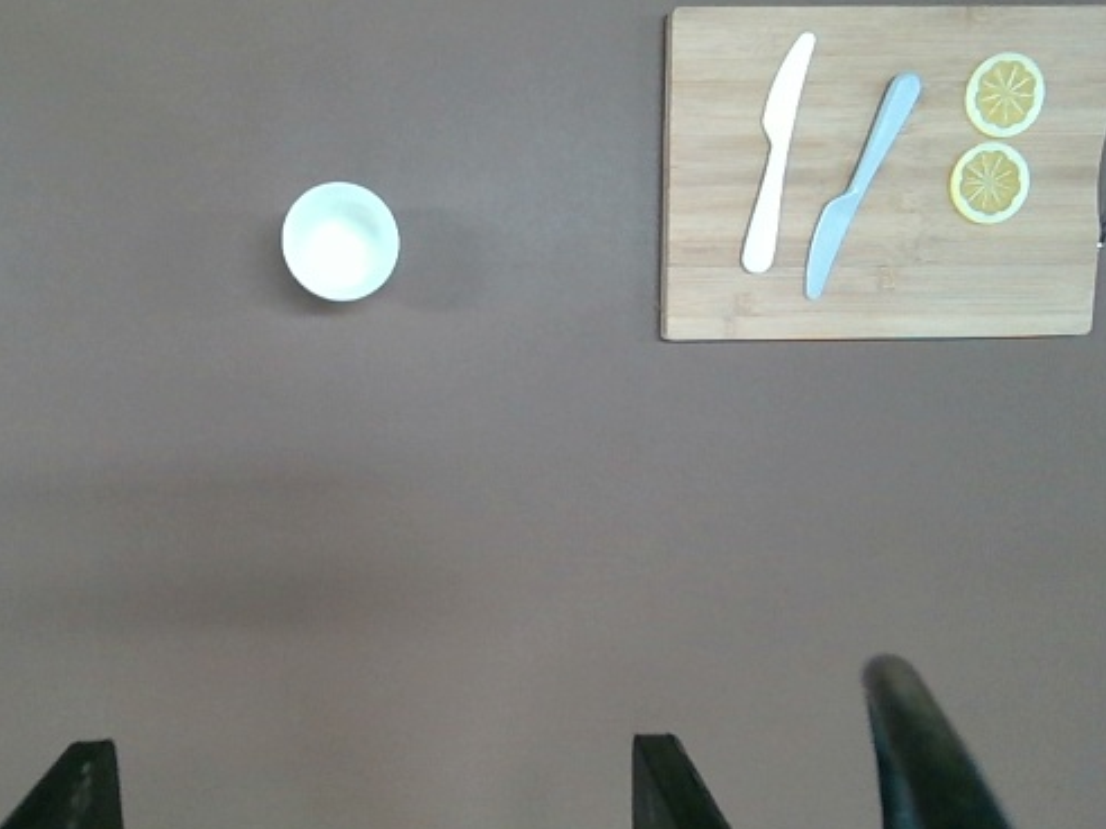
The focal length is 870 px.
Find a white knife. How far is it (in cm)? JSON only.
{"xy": [778, 115], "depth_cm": 62.2}
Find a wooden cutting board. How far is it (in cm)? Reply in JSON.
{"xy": [918, 270], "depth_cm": 64.1}
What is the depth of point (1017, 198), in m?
0.634
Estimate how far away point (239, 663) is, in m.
0.686
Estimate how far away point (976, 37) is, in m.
0.618
